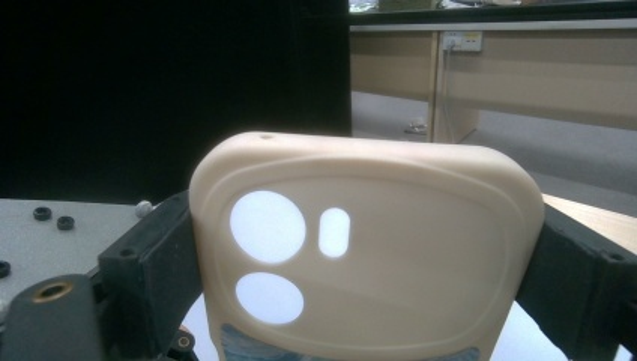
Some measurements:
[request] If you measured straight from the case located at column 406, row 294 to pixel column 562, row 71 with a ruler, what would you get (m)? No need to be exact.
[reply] 1.6 metres
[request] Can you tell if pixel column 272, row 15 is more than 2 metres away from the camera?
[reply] no
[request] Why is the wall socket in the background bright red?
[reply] The wall socket isn't red; it is white.
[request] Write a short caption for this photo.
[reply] Gripper holding a beige phone case
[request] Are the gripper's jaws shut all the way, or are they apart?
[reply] Apart, gripping an object
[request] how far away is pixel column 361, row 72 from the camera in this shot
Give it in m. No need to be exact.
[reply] 1.9 metres
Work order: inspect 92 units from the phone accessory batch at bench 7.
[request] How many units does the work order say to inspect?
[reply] The work order says to inspect 92 units.
